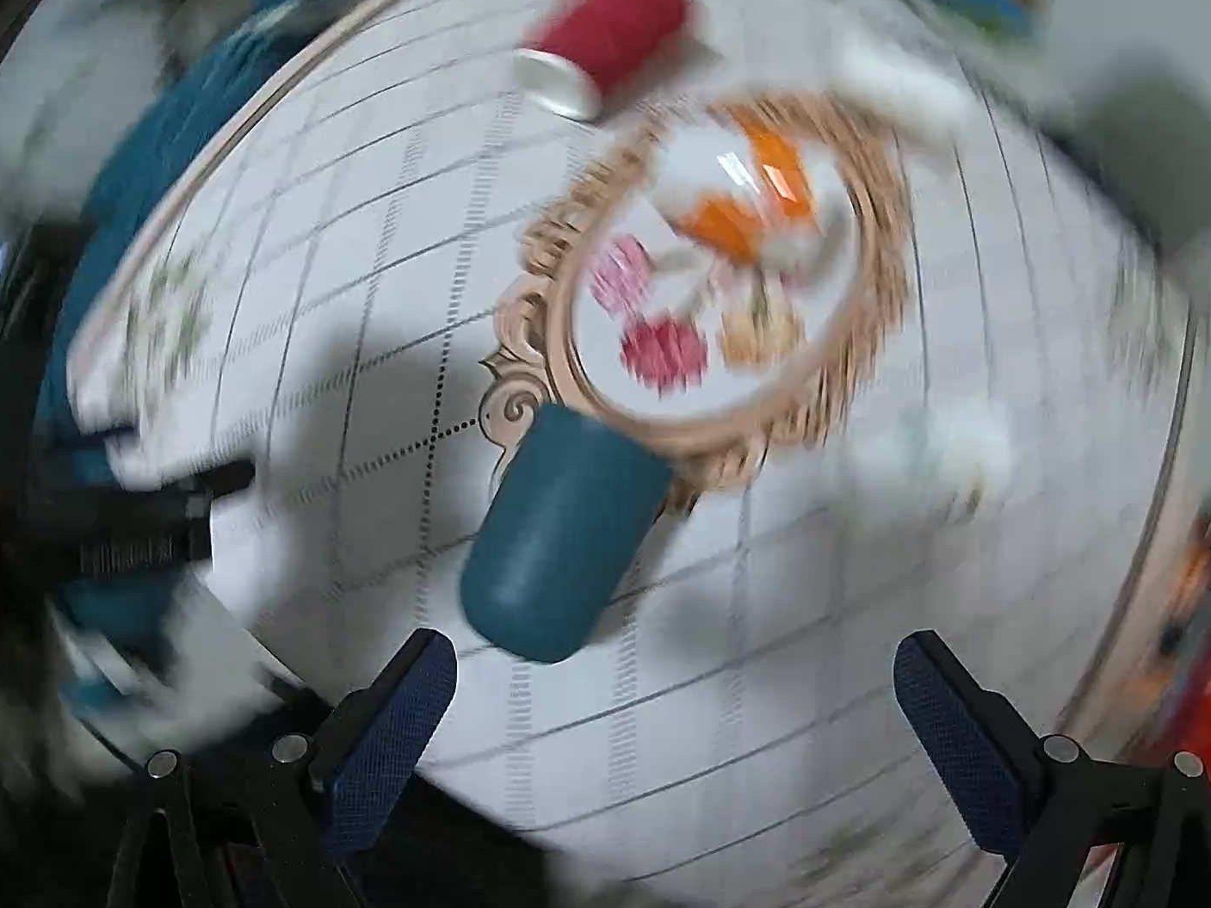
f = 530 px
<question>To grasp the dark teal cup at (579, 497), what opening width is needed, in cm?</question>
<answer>7.7 cm.</answer>
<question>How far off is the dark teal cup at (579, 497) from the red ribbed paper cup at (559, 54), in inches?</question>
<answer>12.2 in.</answer>
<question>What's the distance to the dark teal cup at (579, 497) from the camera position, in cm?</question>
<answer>24.7 cm.</answer>
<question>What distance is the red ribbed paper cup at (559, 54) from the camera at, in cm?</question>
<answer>27.7 cm.</answer>
